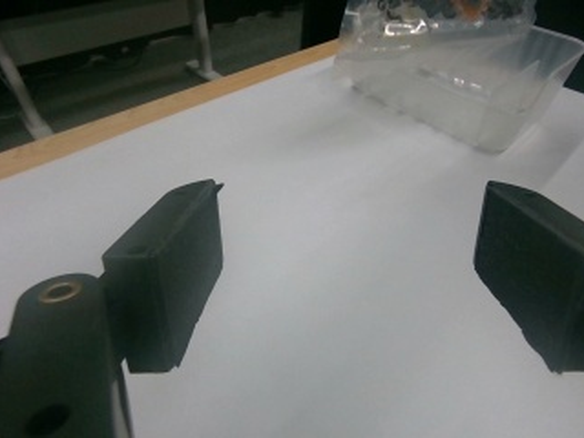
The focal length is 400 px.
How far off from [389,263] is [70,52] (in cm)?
165.2

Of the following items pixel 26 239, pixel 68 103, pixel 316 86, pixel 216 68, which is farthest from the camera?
pixel 216 68

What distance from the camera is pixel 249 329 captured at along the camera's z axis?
0.861 ft

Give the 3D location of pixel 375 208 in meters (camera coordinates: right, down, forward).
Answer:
(0.074, -0.009, 0.347)

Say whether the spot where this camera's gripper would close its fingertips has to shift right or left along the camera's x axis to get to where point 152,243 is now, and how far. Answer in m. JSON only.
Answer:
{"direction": "left", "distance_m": 0.046}

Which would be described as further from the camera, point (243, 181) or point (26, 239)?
point (243, 181)

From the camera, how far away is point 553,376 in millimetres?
238

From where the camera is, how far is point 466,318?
268 mm

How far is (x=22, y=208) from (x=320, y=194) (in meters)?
0.247

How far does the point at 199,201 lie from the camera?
9.3 centimetres

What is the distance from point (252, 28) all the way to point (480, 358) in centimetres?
251.1

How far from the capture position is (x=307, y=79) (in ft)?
1.721

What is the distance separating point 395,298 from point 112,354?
0.807 feet

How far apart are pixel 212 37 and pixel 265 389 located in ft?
7.787

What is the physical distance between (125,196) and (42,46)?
4.743 feet

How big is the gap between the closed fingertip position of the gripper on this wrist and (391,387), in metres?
0.160

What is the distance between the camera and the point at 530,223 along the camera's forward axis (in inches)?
3.23

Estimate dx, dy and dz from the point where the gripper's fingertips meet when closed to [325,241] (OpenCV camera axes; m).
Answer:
(0.008, 0.012, 0.208)

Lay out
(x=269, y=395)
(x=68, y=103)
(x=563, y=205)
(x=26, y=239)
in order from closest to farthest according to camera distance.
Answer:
(x=269, y=395), (x=26, y=239), (x=563, y=205), (x=68, y=103)

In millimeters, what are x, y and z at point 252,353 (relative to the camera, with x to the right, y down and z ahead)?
(-24, 84, 250)

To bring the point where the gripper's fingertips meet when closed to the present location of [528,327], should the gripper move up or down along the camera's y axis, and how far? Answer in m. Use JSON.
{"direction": "down", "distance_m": 0.018}

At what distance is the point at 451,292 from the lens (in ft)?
0.932

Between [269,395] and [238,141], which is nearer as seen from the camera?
[269,395]

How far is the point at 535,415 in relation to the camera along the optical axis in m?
0.221

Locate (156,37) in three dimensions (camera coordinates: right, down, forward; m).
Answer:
(-0.718, -0.967, 2.152)

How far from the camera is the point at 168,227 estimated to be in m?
0.082

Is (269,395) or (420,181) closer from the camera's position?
(269,395)
